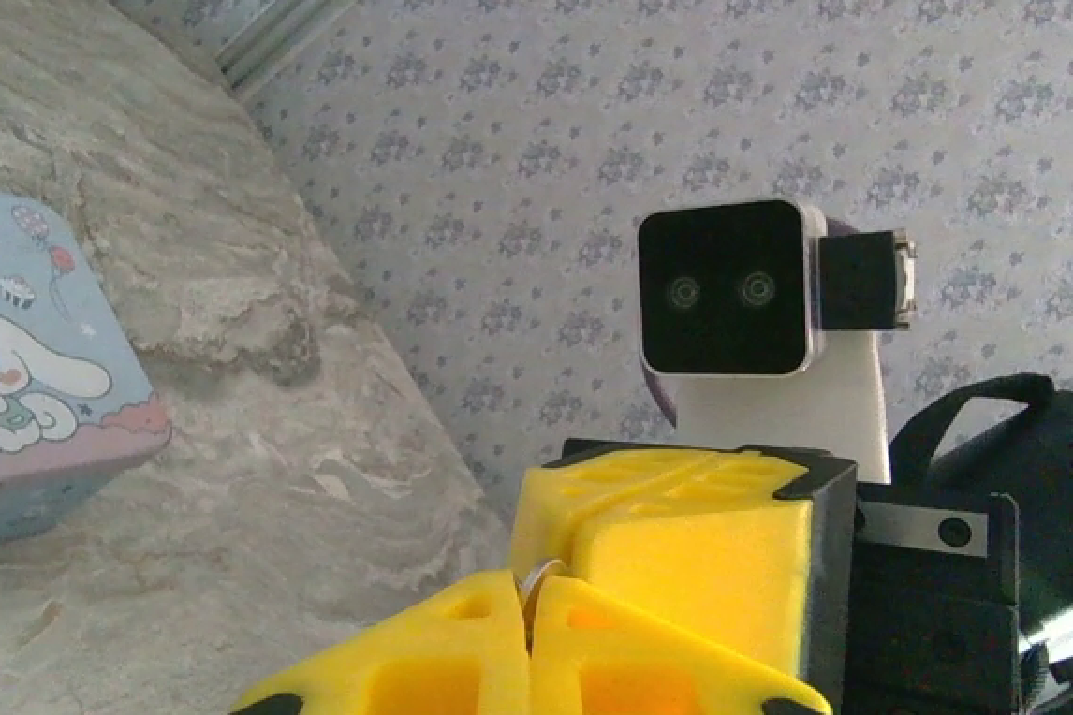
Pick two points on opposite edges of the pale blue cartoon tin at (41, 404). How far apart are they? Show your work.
Physical size ≈ 14.1 cm
Opposite edges: (41, 204), (41, 530)
Apparent size = 530 − 204 = 326 px
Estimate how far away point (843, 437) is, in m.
0.152
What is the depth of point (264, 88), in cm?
85.5
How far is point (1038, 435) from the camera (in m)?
0.181
